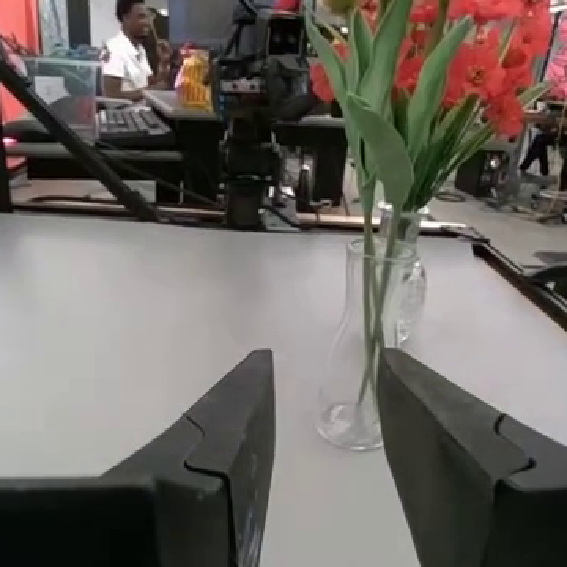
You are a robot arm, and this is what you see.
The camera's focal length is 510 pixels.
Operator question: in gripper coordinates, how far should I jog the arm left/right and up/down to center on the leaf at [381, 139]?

right 0.041 m, then up 0.035 m

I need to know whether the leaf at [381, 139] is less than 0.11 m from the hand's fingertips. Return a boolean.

false

